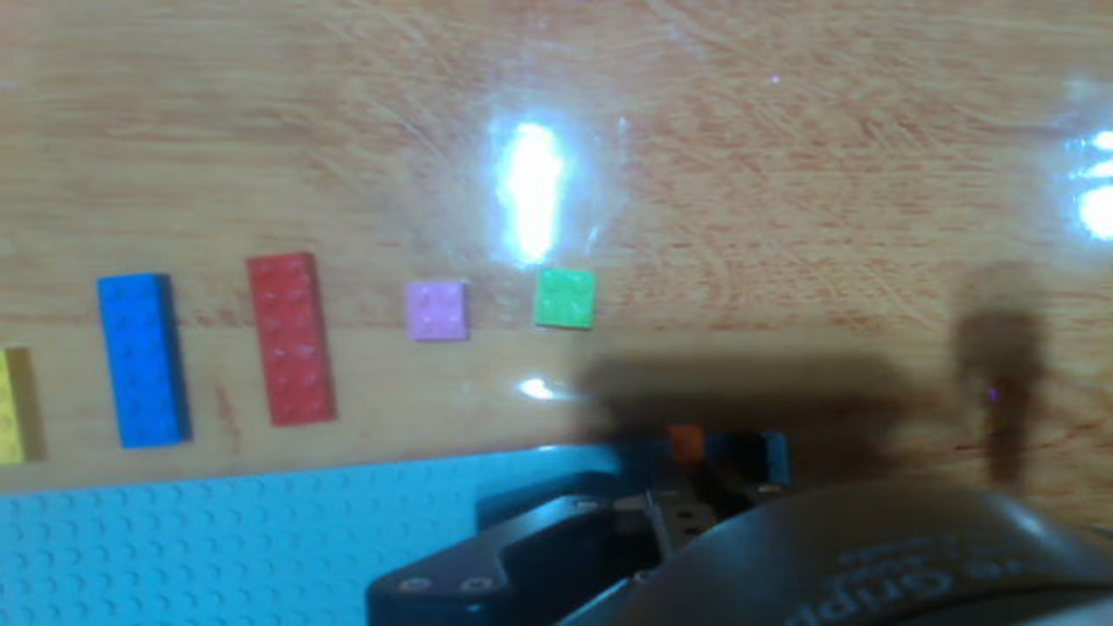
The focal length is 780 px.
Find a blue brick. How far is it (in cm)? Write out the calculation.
Pixel: (136, 303)
Opposite edges: (131, 275), (156, 445)
Size in pixels = sqrt((156 - 131)**2 + (445 - 275)**2) = 172 px
Real size ~ 4.8 cm
Distance from the camera = focal length * real size / size in pixels = 780 * 4.8 / 172 = 21.8 cm
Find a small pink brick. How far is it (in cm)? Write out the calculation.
Pixel: (435, 298)
Opposite edges: (408, 313), (465, 310)
Size in pixels = sqrt((465 - 408)**2 + (313 - 310)**2) = 57 px
Real size ~ 1.6 cm
Distance from the camera = focal length * real size / size in pixels = 780 * 1.6 / 57 = 21.9 cm
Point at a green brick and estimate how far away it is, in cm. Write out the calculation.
Pixel: (566, 287)
Opposite edges: (535, 295), (591, 301)
Size in pixels = sqrt((591 - 535)**2 + (301 - 295)**2) = 56 px
Real size ~ 1.6 cm
Distance from the camera = focal length * real size / size in pixels = 780 * 1.6 / 56 = 22.3 cm
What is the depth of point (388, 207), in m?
0.230
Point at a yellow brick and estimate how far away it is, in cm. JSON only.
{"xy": [13, 454], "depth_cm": 22.3}
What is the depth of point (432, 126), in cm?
22.8
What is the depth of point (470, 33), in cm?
22.6
